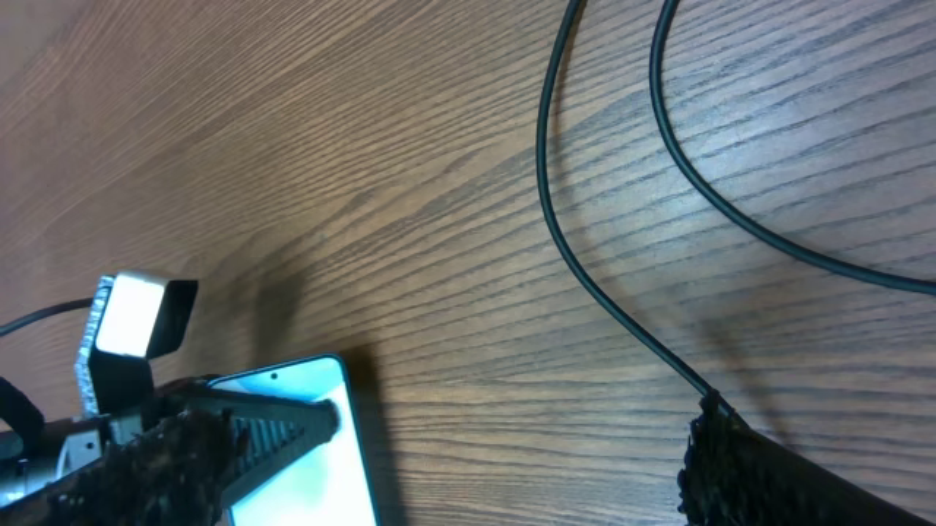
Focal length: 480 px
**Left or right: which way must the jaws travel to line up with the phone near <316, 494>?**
left

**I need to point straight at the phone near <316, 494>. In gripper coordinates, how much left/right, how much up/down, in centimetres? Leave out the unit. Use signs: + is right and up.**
[-8.8, -17.1]

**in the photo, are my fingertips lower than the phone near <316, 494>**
no

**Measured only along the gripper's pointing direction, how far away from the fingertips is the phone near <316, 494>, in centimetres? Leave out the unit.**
12.4

